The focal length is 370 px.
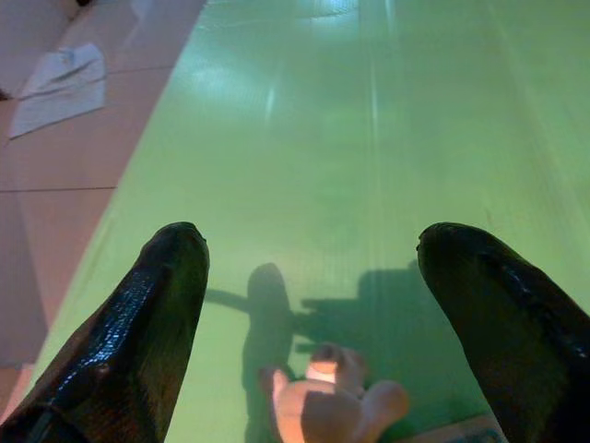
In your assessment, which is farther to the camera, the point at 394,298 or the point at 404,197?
the point at 404,197

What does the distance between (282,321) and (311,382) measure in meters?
0.028

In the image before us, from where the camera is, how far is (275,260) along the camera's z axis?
170 mm

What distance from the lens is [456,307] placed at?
88 mm

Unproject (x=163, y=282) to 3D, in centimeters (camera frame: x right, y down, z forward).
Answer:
(-2.6, 1.2, 7.1)

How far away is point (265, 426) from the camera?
0.131 metres

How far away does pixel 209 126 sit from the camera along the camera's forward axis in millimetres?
234

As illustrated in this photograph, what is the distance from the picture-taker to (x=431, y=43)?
250 mm

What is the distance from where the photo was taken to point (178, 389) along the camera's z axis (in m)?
0.077

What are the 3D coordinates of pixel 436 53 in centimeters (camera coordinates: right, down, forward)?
(9.0, -10.9, 24.4)

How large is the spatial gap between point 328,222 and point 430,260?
8.2 centimetres

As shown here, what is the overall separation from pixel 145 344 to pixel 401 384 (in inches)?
3.91

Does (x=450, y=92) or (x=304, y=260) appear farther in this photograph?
(x=450, y=92)

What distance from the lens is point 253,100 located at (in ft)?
0.799

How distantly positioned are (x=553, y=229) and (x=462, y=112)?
0.082m

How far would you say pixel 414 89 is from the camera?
0.738 feet

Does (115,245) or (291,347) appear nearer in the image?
(291,347)

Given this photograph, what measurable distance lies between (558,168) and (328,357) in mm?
141

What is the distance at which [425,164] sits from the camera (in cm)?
19.0

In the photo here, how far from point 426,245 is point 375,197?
0.086 meters

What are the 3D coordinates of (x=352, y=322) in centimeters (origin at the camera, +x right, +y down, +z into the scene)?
(2.1, 4.1, 14.9)

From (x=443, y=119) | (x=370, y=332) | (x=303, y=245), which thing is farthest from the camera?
(x=443, y=119)

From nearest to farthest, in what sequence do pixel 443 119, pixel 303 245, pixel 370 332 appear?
pixel 370 332 < pixel 303 245 < pixel 443 119
